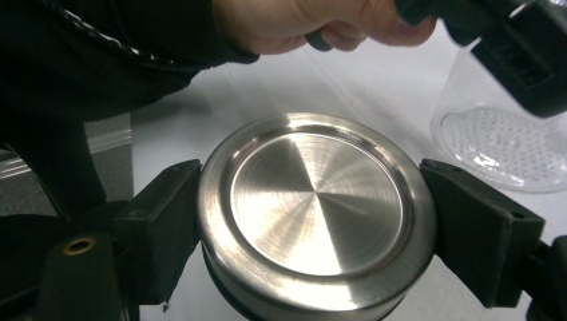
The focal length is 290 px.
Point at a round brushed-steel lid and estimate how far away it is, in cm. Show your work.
Location: (317, 214)
Endpoints: (199, 216), (433, 216)
Size in the image = 433 − 199 = 234 px
Real size ≈ 6.3 cm
Depth = focal length × real size / size in the image = 290 × 6.3 / 234 = 7.8 cm
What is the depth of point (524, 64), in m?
0.10
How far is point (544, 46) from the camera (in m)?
0.10
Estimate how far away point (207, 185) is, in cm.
8.1
